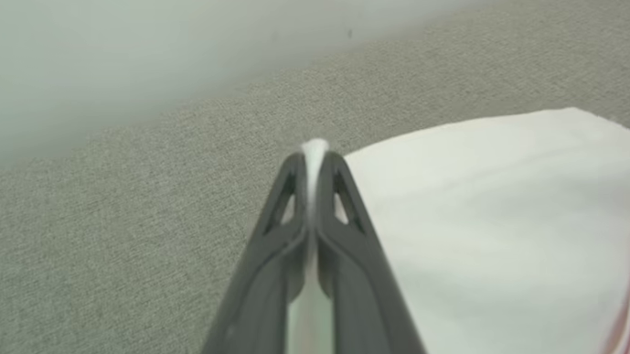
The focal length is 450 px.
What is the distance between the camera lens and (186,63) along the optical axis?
373 mm

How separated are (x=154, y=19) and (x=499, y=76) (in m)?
0.257

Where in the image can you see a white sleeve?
(507, 237)

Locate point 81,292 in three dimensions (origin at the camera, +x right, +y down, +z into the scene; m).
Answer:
(-0.098, 0.048, 0.190)

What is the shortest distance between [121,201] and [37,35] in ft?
0.553

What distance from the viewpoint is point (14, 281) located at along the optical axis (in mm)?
193

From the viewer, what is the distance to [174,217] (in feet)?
0.706

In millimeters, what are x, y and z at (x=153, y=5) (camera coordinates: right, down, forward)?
(-124, -131, 324)

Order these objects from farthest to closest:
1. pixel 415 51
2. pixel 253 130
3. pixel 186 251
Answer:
pixel 415 51 → pixel 253 130 → pixel 186 251

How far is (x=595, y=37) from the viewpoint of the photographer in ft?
1.092

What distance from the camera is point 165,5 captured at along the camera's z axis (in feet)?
1.080

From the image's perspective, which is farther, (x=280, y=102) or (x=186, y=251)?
(x=280, y=102)

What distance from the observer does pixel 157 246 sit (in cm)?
20.5

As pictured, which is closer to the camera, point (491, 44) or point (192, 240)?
point (192, 240)

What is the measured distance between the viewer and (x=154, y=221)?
0.214 metres

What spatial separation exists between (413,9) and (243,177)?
0.328 metres

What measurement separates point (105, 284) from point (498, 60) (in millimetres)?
279

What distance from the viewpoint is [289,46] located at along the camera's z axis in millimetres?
414
